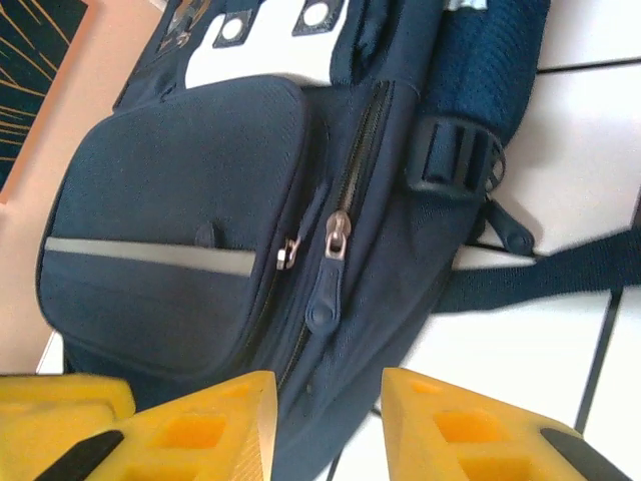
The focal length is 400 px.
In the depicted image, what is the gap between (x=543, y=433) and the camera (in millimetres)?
61

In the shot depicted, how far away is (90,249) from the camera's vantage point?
26.3cm

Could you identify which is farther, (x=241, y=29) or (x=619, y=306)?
(x=241, y=29)

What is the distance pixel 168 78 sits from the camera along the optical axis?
28.5 cm

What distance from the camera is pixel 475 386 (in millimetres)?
183

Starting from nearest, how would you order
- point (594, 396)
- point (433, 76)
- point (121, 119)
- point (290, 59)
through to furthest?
point (594, 396)
point (433, 76)
point (290, 59)
point (121, 119)

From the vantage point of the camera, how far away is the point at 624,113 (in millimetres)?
178

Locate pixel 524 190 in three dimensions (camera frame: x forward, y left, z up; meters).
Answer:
(0.196, -0.102, 0.027)

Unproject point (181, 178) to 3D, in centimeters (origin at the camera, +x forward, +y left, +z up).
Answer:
(22.1, 7.7, 3.7)

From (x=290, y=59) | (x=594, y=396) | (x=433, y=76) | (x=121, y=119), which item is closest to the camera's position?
(x=594, y=396)

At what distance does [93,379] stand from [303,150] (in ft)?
0.44

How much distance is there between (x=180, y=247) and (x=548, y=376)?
179mm

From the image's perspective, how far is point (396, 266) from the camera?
0.16 m

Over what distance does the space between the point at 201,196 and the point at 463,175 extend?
127 millimetres

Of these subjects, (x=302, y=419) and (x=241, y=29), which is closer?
(x=302, y=419)

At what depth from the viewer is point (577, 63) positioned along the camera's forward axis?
0.651ft

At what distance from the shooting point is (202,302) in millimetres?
179

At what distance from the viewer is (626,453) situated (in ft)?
0.47

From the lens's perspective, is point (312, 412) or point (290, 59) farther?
point (290, 59)

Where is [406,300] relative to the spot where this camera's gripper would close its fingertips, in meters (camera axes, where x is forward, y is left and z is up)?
(0.074, -0.034, 0.011)

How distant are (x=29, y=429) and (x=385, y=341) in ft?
0.41

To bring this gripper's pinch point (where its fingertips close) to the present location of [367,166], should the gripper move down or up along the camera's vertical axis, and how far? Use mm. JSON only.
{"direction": "up", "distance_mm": 67}

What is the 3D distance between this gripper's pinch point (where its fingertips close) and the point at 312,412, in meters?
0.08

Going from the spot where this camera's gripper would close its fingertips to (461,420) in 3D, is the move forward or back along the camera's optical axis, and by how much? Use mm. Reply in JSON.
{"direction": "back", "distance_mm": 23}

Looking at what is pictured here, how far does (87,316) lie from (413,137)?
8.38 inches

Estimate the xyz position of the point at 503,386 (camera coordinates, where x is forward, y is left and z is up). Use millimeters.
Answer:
(175, -82, -63)

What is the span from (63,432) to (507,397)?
0.17 meters
